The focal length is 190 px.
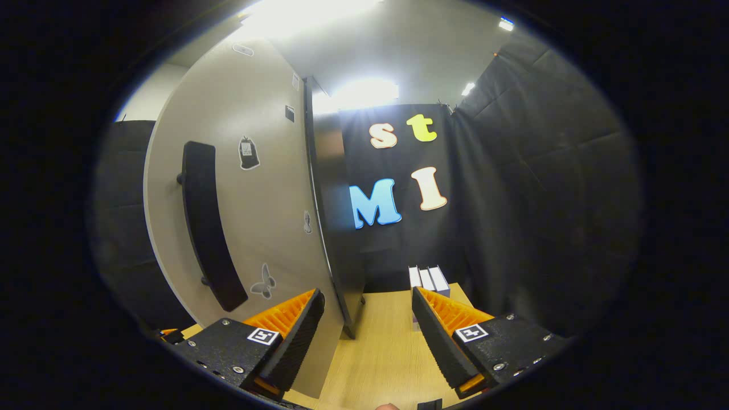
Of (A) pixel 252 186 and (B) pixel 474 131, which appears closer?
(A) pixel 252 186

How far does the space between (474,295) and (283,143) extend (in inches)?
44.43

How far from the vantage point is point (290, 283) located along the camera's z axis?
0.239 meters

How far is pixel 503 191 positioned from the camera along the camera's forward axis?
2.165 ft

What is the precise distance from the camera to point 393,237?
3.224 ft

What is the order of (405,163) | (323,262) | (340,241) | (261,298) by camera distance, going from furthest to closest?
(405,163)
(340,241)
(323,262)
(261,298)

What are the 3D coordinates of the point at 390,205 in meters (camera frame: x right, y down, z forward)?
(0.139, -0.021, 1.011)

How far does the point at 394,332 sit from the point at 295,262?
47.5 cm

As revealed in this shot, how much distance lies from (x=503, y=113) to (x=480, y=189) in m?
0.465

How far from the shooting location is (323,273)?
0.375 m

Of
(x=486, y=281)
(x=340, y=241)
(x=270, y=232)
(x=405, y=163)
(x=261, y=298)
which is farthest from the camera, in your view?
(x=405, y=163)

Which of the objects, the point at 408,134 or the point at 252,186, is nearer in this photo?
the point at 252,186

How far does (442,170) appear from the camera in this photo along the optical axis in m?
0.987

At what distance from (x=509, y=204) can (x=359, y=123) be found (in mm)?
1071

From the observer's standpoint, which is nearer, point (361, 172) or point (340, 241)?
point (340, 241)

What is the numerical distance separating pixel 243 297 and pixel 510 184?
0.914 metres

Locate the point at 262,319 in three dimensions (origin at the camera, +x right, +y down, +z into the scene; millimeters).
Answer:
(-66, 80, 82)

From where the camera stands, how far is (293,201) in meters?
0.299

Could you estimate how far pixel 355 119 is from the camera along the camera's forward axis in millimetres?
1145

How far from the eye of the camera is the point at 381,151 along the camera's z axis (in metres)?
1.073

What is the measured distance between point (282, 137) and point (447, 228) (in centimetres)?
92.8

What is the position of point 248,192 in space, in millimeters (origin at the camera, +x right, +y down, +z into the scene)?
(-142, -22, 185)

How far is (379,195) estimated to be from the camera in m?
1.030
